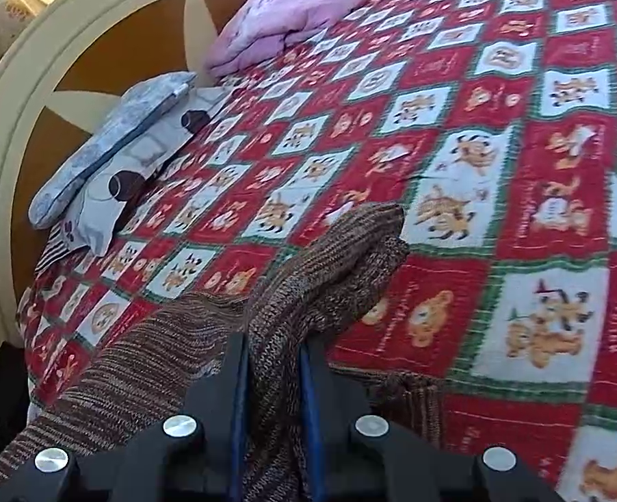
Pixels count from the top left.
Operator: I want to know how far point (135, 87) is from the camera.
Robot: 984 mm.
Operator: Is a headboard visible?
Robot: Yes.
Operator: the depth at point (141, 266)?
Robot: 532 mm.
